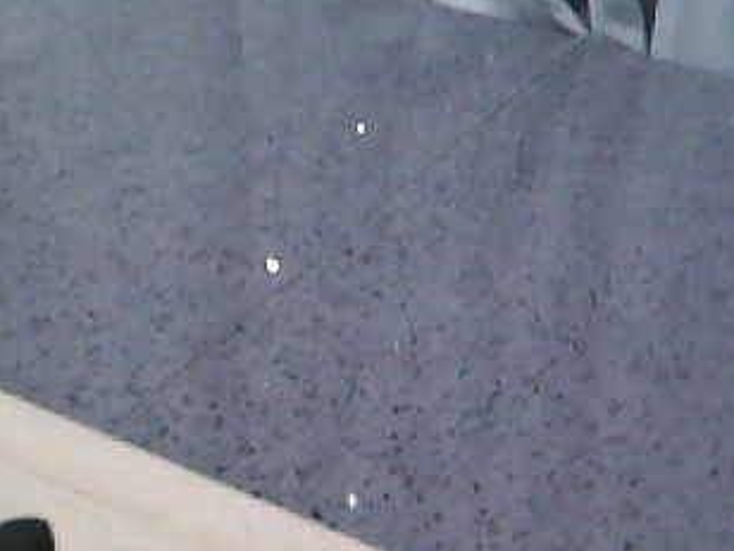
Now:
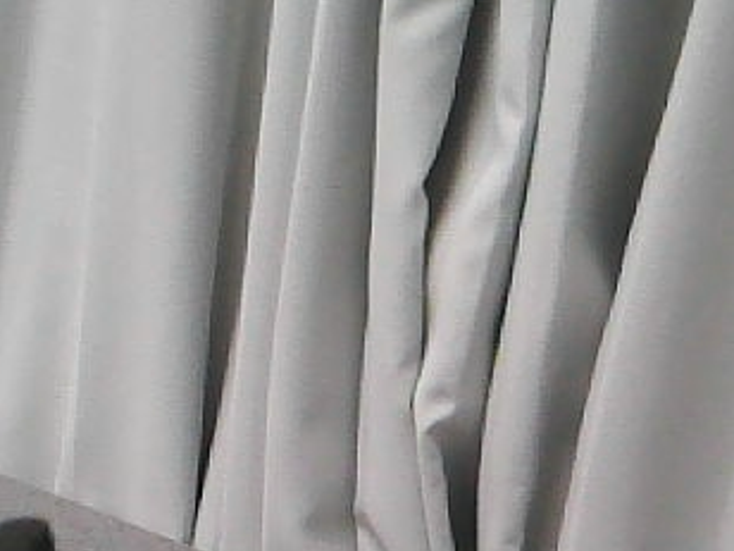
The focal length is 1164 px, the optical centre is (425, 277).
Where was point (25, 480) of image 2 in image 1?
out of view
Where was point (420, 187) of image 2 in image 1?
out of view
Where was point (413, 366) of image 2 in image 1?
out of view
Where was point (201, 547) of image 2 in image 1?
out of view
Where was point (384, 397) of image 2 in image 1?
out of view
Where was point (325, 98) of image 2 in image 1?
out of view
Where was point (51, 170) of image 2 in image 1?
out of view
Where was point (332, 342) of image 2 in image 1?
out of view
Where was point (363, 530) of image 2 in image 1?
out of view
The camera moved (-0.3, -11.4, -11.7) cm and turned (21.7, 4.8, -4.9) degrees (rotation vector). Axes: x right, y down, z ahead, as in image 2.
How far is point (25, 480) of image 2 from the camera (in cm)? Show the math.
Same point in image 1: out of view, so can't triangulate
Estimated depth ≈ 79.5 cm
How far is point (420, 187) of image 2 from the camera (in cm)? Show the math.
Same point in image 1: out of view, so can't triangulate
Estimated depth ≈ 61.8 cm
